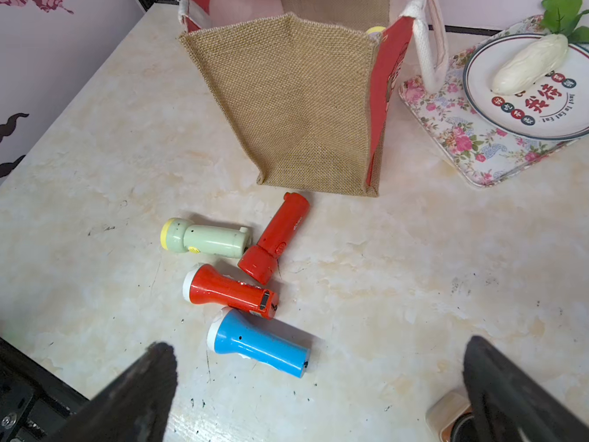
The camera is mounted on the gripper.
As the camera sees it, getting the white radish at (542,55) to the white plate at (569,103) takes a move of 45 mm to the right, 63 mm down and 8 mm forward.
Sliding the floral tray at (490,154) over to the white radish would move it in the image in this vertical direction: up.
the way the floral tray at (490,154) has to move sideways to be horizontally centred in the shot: left.
